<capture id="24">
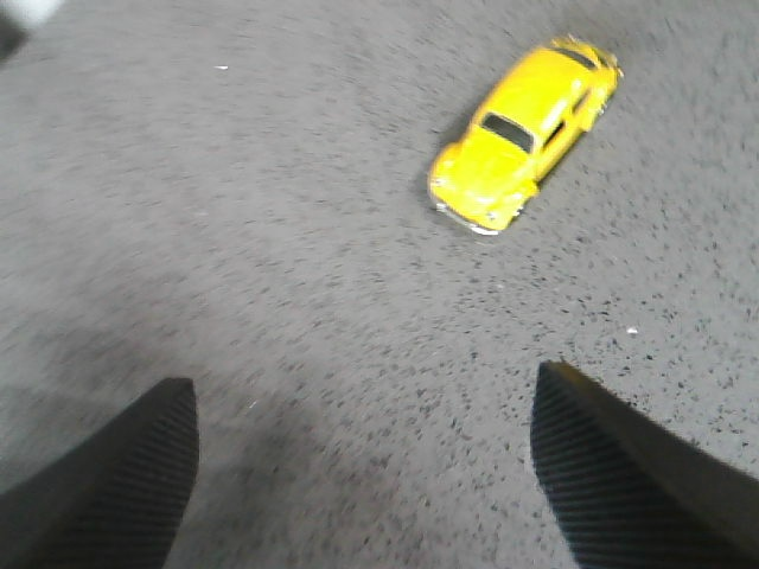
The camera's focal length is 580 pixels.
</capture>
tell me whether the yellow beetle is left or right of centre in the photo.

right

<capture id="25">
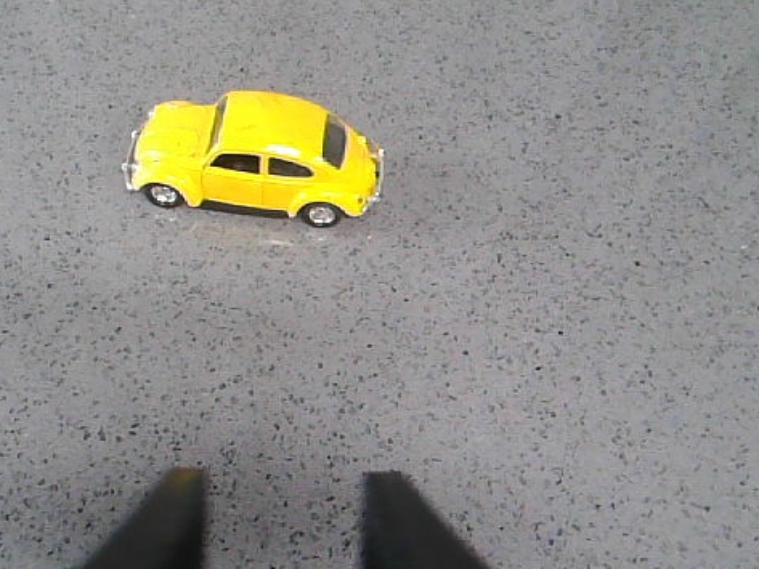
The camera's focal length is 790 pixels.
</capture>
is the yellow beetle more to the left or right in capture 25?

left

